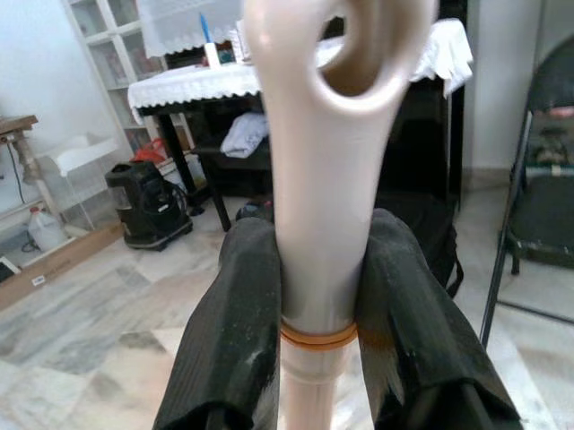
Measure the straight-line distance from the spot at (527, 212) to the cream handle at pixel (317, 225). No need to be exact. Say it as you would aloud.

Nine hundred fifty millimetres

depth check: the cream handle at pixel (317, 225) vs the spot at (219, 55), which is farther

The spot at (219, 55)

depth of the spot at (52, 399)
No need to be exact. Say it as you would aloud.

One thousand one hundred five millimetres

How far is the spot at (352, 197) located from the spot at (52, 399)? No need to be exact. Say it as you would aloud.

One thousand three hundred eighty-nine millimetres

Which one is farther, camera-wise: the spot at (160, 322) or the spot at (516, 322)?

The spot at (160, 322)

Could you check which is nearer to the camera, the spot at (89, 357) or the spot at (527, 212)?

The spot at (527, 212)

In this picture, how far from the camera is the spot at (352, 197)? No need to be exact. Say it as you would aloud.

Seventy millimetres

